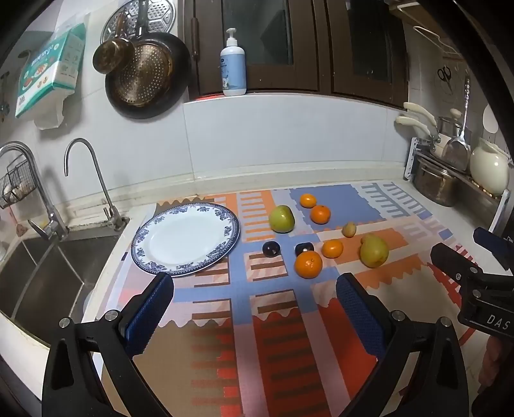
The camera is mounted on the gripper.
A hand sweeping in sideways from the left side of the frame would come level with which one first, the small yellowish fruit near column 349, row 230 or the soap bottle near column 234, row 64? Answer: the soap bottle
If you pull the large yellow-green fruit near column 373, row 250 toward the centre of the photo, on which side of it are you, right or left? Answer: left
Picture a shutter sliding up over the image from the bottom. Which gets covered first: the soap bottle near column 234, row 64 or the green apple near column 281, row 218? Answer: the green apple
